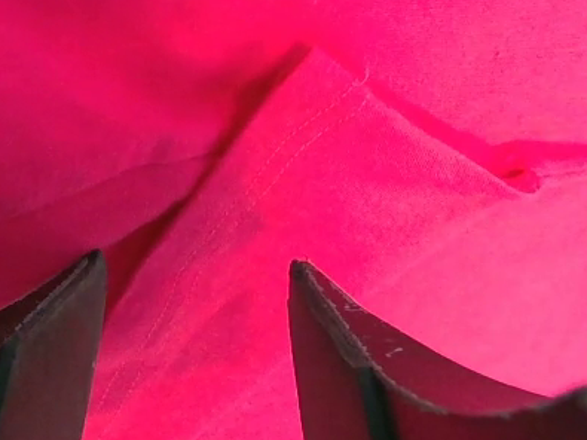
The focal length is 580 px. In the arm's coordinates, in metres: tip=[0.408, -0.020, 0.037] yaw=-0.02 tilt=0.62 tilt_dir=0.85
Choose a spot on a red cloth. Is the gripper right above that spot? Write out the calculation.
Red cloth: at (15, 67)
Going straight down, the gripper lands at: (170, 238)
Offset right in the image ~ -0.037 m
Offset up in the image ~ 0.052 m
Image right, in the arm's axes = (cos(yaw), sin(yaw)) = (cos(-0.02), sin(-0.02)) = (1.000, -0.020)
Image up, in the arm's axes = (-sin(yaw), cos(yaw)) = (0.020, 1.000)
Move = offset right * image right + offset up * image up = -0.037 * (1.000, -0.020) + 0.052 * (0.020, 1.000) = (-0.036, 0.053) m
Target = tip + move = (0.408, -0.020) + (-0.036, 0.053) = (0.372, 0.033) m
Length of the move = sqrt((-0.036)**2 + 0.053**2) = 0.064 m
Lined up (within 0.02 m)? 0.064 >= 0.02, so no
